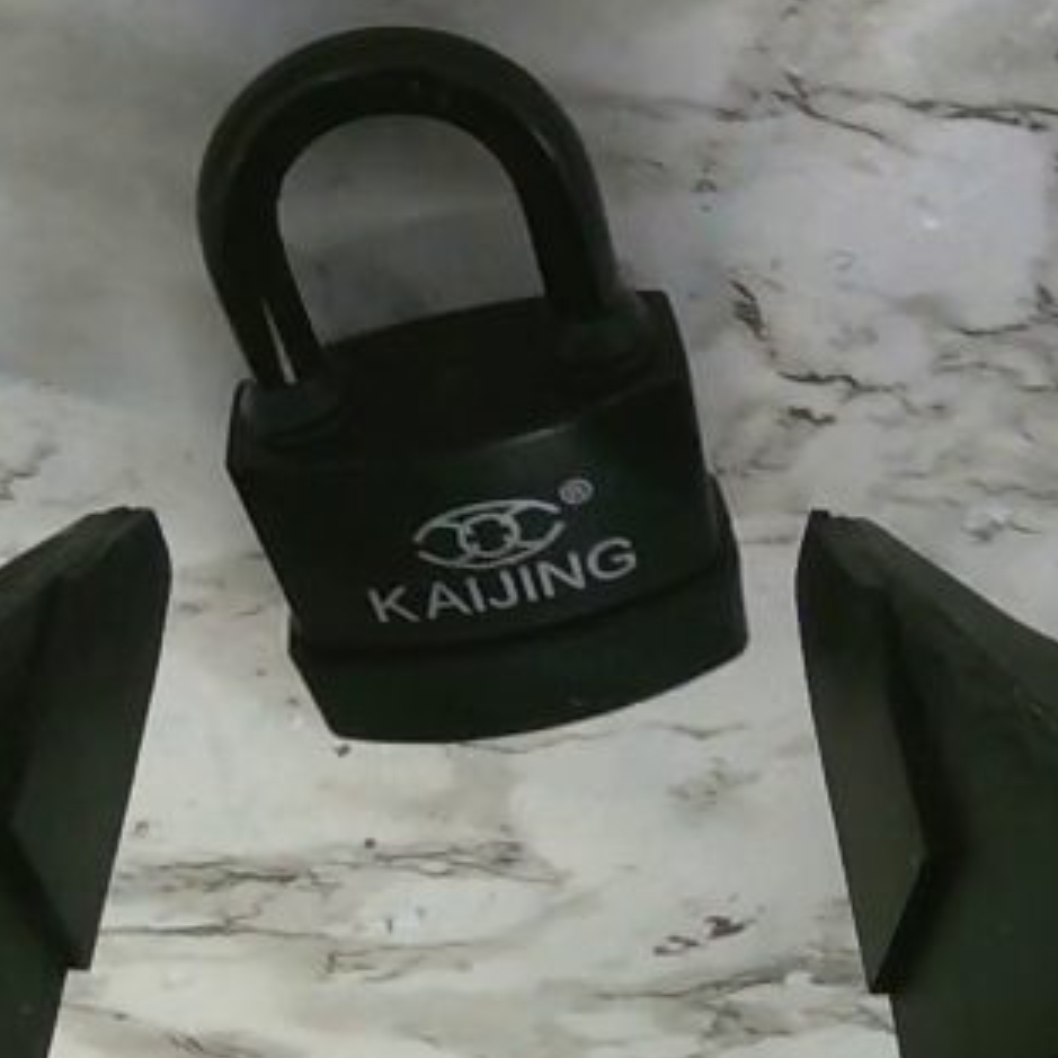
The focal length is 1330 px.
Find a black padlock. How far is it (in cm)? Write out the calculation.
Position in the image: (478, 488)
Endpoints: (231, 438), (675, 319)
Span in the image = √((675 - 231)² + (438 - 319)²) = 460 px
Real span ≈ 5.1 cm
Distance = focal length × real span / span in the image = 1330 × 5.1 / 460 = 14.7 cm
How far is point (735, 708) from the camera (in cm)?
22.1
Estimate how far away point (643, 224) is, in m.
0.15
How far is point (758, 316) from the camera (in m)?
0.17
